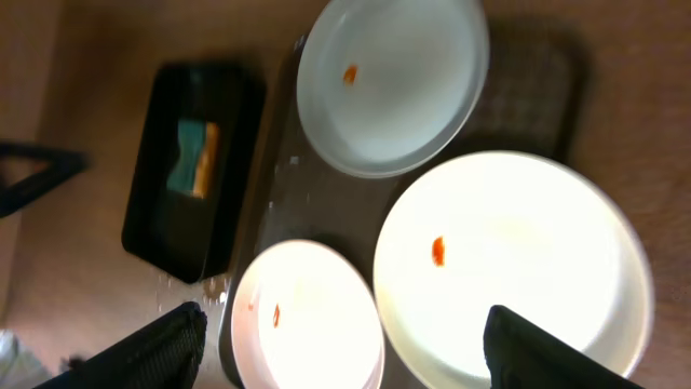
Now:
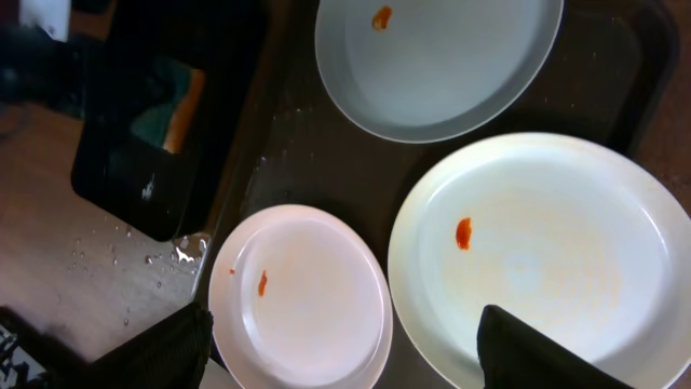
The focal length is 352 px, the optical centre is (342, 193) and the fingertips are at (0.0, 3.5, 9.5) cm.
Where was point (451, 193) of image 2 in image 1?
[423, 214]
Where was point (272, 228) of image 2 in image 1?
[281, 263]
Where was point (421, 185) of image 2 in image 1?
[395, 210]
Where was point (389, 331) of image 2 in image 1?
[383, 351]
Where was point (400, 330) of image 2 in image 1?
[390, 348]
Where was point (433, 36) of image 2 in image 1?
[393, 83]
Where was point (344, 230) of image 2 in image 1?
[340, 260]
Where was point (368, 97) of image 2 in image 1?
[347, 141]
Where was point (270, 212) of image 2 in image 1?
[278, 248]
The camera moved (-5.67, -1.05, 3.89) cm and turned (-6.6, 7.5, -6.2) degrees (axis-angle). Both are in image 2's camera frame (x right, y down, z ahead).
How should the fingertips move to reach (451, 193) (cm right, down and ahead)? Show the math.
Match in image 1: (423, 214)
Lens distortion: small
Without the rotation = (423, 214) rotated by (6.6, -7.5, 6.2) degrees = (375, 179)
Disparity in x = 375 - 451 = -76 px
Pixels from centre = 375 - 342 = 33 px
Depth = (focal length * move right - pixels from centre * move ahead) / disparity = (352 * (-5.67) - 33 * 3.89) / (-76) = (-1995.84 - 128.37) / (-76) = -2124.21 / (-76) = 28.0 cm
Right of the camera ≈ 8.8 cm
Down from the camera ≈ 0.1 cm
Offset = (right, down, depth) - fingertips = (8.8, 0.1, 28.0) - (0.0, 3.5, 9.5) = (8.8, -3.4, 18.5) cm
If I closed now, would that point be between the fingertips? no
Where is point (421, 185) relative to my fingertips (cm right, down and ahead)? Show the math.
Match in image 1: (395, 210)
Lens distortion: small
Without the rotation = (395, 210) rotated by (6.6, -7.5, 6.2) degrees = (349, 173)
Disparity in x = 349 - 421 = -72 px
Pixels from centre = 349 - 342 = 7 px
Depth = (focal length * move right - pixels from centre * move ahead) / disparity = (352 * (-5.67) - 7 * 3.89) / (-72) = (-1995.84 - 27.23) / (-72) = -2023.07 / (-72) = 28.1 cm
Right of the camera = (x - centre x) * depth / focal length = (421 - 342) * 28.1 / 352 = 6.3 cm
Down from the camera = (y - centre y) * depth / focal length = (185 - 193) * 28.1 / 352 = -0.6 cm
Offset = (right, down, depth) - fingertips = (6.3, -0.6, 28.1) - (0.0, 3.5, 9.5) = (6.3, -4.1, 18.6) cm
If I closed now, would that point be between the fingertips? no
